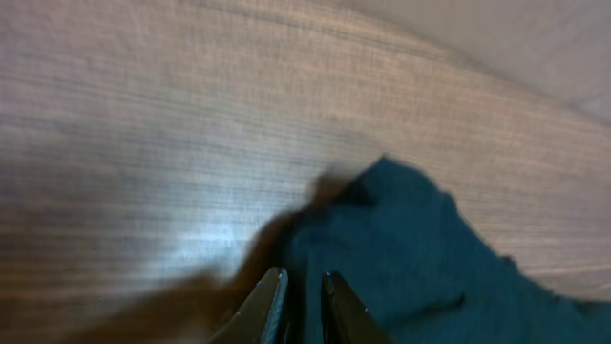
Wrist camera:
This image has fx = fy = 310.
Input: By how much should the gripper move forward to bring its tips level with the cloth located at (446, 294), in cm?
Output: 4.8cm
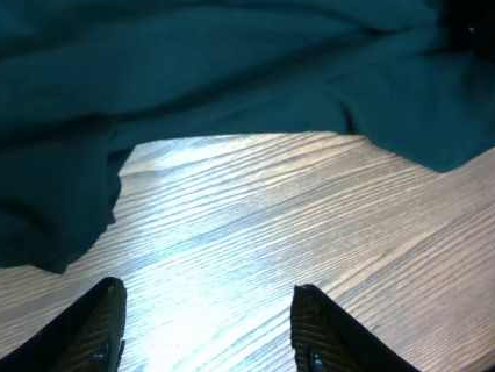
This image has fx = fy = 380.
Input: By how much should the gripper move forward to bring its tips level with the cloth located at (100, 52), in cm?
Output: 19.6cm
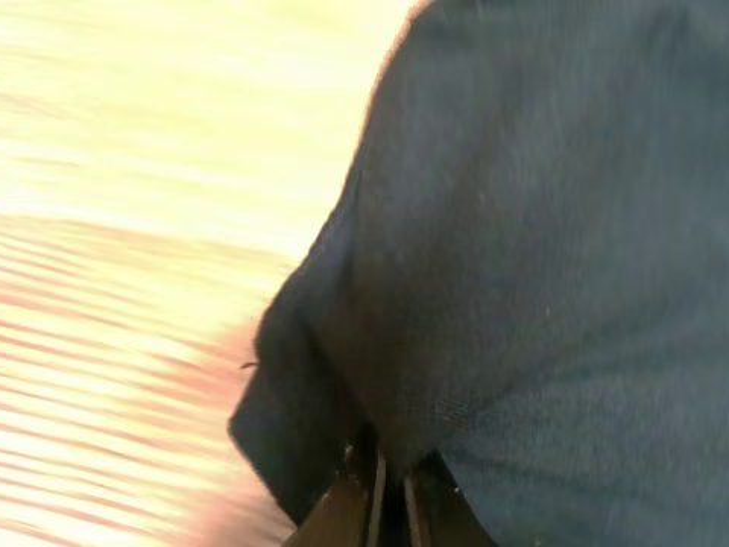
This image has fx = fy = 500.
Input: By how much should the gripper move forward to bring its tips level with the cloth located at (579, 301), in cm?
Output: 5.5cm
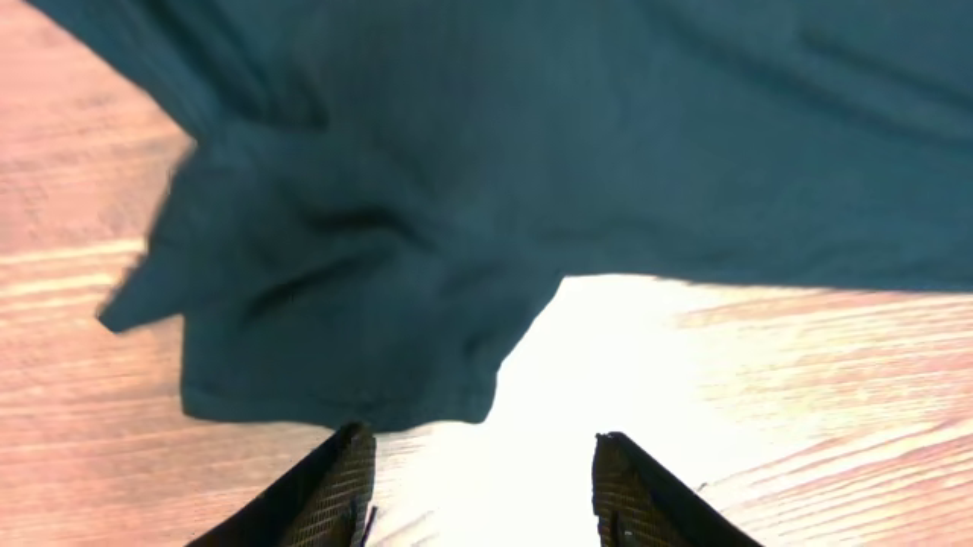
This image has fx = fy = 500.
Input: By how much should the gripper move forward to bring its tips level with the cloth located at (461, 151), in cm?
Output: 15.0cm
